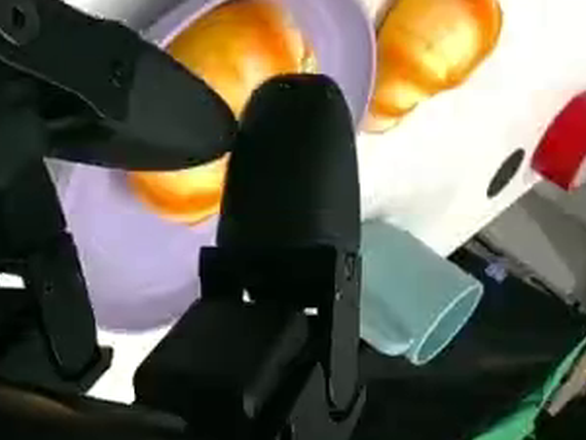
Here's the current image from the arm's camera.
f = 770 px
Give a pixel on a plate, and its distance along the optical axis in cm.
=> [339, 26], 38.2 cm
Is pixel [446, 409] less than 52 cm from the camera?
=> no
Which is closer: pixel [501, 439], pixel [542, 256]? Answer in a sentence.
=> Pixel [501, 439] is closer.
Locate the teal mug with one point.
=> [407, 306]
